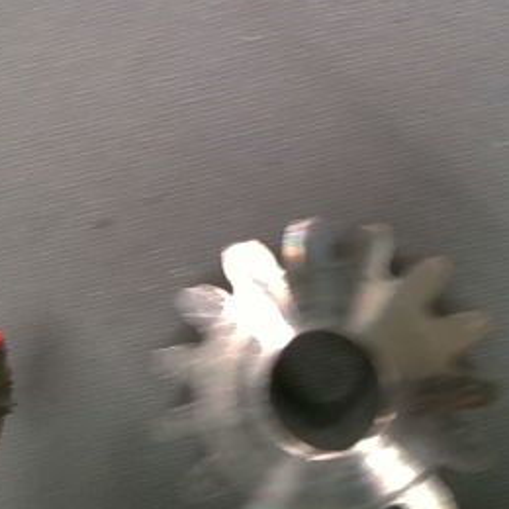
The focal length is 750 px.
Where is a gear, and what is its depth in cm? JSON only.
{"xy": [329, 382], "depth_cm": 10.2}
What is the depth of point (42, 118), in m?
0.116
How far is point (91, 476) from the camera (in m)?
0.110
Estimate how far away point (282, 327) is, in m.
0.093
